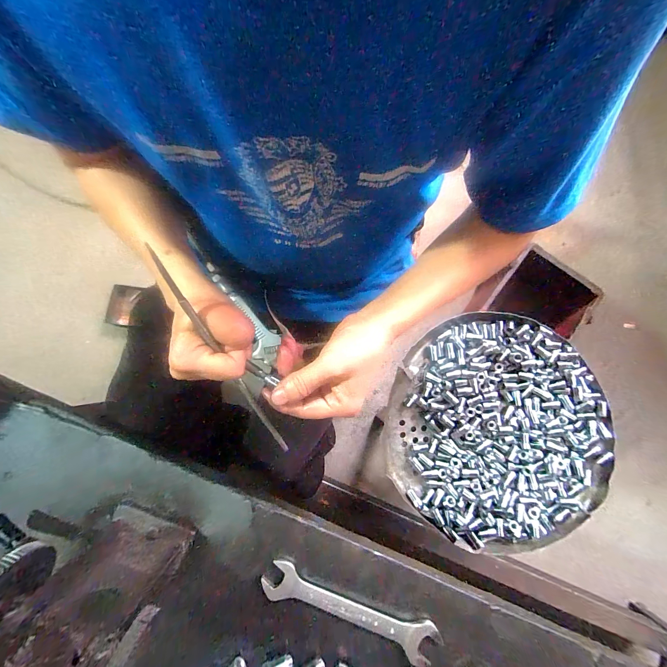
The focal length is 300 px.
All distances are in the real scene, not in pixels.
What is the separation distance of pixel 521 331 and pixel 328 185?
45.9 cm

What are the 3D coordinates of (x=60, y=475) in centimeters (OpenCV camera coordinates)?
(-28.5, 14.8, 31.0)

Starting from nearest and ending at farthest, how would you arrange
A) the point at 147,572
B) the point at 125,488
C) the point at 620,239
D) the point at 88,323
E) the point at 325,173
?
1. the point at 325,173
2. the point at 147,572
3. the point at 125,488
4. the point at 88,323
5. the point at 620,239

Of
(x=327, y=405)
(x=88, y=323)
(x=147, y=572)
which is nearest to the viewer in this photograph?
(x=327, y=405)

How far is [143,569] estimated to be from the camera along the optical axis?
0.914 ft

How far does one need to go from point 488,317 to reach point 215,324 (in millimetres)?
482

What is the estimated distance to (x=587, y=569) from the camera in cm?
88.5

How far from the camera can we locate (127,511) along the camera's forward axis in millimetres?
299

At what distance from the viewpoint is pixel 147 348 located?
1.282 ft

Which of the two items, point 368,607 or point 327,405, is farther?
point 368,607

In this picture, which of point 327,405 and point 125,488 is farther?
point 125,488

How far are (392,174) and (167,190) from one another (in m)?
0.222

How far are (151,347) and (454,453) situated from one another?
19.53 inches

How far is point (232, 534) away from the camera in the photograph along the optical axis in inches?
11.89

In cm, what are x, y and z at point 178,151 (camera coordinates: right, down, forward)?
(-11.1, -13.0, 21.3)

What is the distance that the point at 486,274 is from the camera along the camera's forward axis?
0.967ft

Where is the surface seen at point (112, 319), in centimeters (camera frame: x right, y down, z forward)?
(-67.5, -4.2, 90.9)

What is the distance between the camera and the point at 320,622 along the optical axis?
0.941ft

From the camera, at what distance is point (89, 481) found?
308 millimetres

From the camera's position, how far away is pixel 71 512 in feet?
0.982

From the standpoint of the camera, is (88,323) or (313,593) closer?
(313,593)

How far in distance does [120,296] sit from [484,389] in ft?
3.381

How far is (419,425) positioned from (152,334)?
441 millimetres
